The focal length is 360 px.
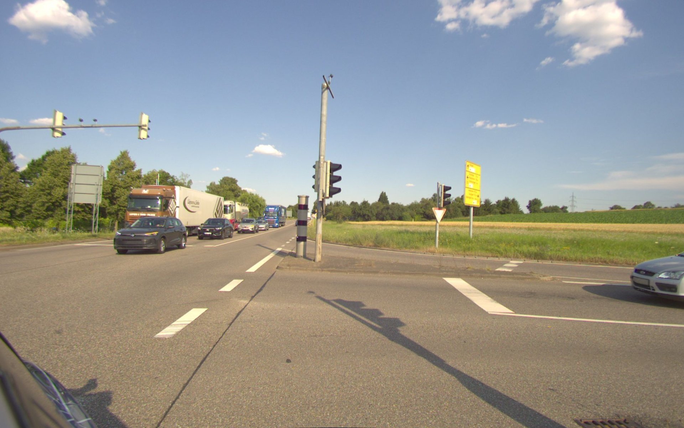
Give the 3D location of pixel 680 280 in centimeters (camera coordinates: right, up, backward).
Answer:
(659, -126, -681)

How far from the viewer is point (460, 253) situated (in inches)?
694

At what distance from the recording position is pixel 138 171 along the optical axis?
42.9 m

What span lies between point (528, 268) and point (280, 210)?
180ft

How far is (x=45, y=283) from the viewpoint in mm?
8623

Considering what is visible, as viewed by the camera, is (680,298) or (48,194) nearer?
(680,298)

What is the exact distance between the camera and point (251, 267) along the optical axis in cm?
1214

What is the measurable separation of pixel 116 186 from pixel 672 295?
46040 mm

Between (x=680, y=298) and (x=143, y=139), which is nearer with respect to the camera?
(x=680, y=298)

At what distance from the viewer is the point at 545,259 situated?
50.0 ft

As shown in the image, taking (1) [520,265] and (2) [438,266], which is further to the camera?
(1) [520,265]

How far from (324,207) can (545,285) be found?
271 inches

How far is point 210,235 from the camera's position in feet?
87.7

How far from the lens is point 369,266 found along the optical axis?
1178 centimetres

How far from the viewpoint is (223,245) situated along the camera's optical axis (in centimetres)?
2244

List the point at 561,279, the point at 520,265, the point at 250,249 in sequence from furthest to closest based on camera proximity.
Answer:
the point at 250,249 → the point at 520,265 → the point at 561,279

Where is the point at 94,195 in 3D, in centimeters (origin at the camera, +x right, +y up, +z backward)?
(-1835, 123, -2690)

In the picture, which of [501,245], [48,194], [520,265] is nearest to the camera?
[520,265]

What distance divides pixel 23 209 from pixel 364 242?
1424 inches

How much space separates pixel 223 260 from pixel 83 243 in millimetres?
13454

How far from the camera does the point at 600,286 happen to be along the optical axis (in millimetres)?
9247

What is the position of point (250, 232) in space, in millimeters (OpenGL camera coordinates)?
(-9403, -2024, -38704)

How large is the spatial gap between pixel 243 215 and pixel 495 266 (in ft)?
135
